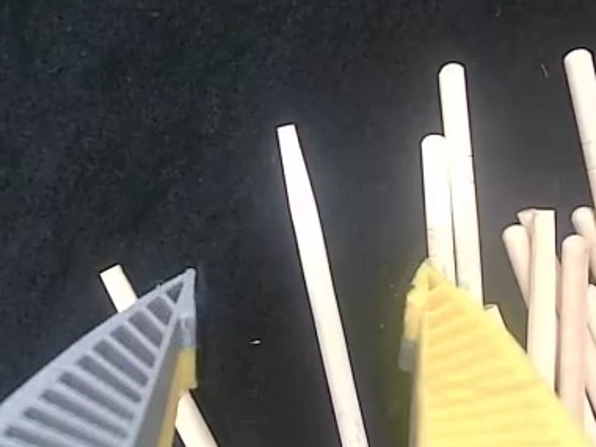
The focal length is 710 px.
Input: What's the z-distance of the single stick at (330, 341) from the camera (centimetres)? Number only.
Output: 15.9
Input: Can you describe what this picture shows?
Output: Two ridged gripper fingers, one grey and one yellow, reach over pale sticks scattered on a black surface.
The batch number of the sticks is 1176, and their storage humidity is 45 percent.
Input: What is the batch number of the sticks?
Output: Batch number 1176
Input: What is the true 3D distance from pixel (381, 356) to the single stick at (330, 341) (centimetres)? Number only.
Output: 1.3
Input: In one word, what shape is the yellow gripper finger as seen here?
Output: Triangular
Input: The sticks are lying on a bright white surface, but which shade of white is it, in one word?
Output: Black
